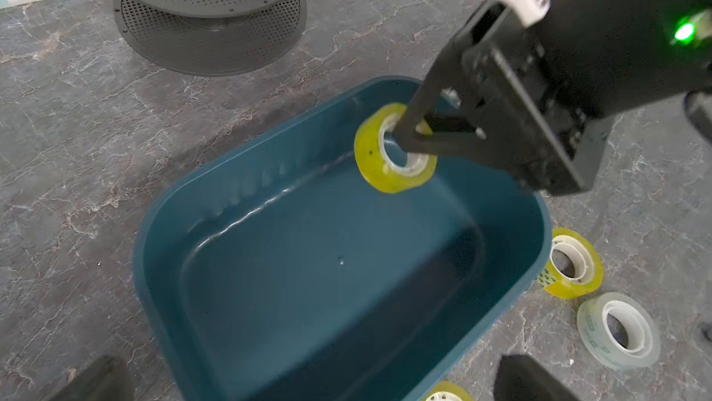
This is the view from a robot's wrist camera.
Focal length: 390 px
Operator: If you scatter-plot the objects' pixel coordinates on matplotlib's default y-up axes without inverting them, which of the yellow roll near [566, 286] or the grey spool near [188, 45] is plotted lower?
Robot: the grey spool
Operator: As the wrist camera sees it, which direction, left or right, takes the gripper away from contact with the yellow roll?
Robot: left
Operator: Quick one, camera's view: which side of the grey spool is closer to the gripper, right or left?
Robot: right
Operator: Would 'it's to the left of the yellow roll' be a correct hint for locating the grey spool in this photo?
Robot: yes
